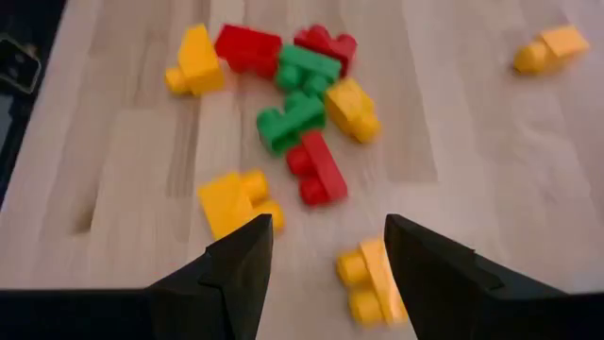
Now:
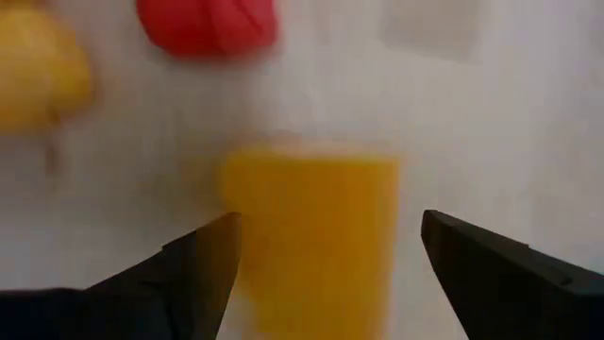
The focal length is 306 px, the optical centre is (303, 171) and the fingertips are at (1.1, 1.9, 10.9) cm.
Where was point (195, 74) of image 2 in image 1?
[321, 215]
